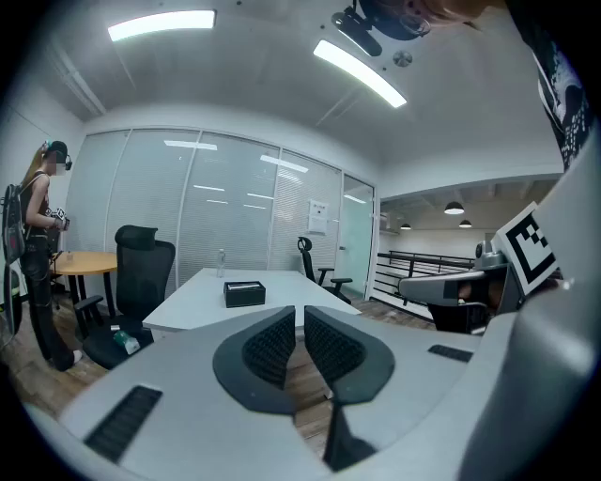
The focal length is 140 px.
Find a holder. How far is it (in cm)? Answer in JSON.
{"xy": [244, 293], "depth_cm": 65.5}
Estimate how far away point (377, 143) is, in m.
2.607
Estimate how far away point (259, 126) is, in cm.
166.8
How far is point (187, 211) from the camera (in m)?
1.373
